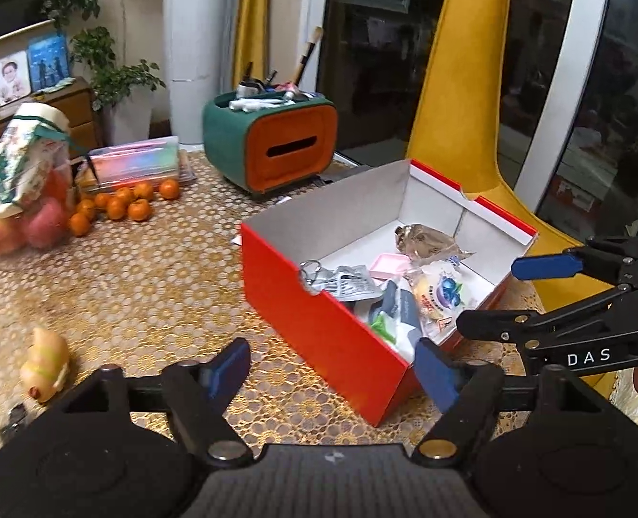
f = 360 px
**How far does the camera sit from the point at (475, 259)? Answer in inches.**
That's 18.5 inches.

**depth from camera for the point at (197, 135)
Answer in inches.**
66.0 inches, roughly.

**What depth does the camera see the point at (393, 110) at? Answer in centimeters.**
I'd say 218.8 centimeters.

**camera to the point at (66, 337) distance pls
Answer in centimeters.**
The camera is 33.6 centimeters from the point at (66, 337).

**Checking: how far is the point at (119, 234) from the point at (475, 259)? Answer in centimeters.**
Roughly 51.9 centimeters in a straight line.

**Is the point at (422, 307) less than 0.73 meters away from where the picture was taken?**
Yes

